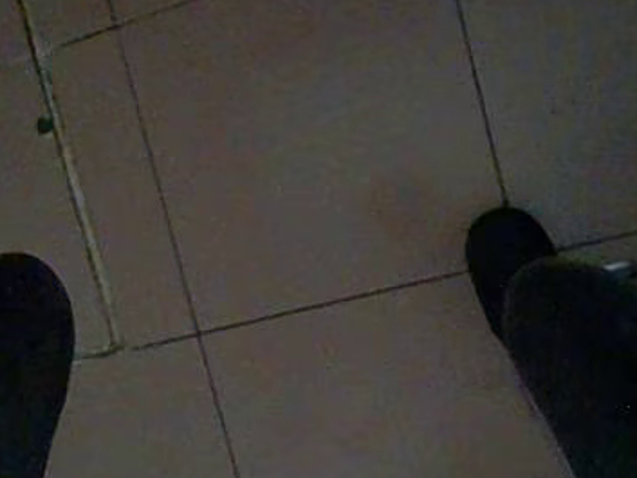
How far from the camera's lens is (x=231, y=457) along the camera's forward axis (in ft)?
2.277

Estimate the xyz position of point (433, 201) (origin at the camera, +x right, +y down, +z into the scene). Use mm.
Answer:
(98, -32, 640)

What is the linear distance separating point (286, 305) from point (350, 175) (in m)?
0.130

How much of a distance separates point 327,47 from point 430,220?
17.4 cm

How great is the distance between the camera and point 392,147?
0.647m

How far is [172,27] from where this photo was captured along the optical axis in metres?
0.665

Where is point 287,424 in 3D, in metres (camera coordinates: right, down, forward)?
(-0.029, 0.174, 0.680)

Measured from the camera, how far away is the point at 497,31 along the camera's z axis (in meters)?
0.624

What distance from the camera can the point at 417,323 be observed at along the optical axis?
0.648 meters

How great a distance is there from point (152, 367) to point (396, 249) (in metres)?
0.258

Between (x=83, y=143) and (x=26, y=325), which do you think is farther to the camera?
(x=83, y=143)

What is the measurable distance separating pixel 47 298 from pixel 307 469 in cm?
63.0

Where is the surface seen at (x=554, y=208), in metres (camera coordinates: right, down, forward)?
(0.196, -0.025, 0.629)

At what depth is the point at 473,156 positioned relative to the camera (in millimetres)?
632

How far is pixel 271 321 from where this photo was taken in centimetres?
66.9

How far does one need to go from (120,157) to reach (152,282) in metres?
0.122

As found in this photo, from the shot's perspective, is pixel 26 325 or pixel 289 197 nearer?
pixel 26 325

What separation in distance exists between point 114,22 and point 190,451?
0.413 m

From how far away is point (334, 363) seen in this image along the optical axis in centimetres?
66.5

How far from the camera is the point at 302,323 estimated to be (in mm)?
665
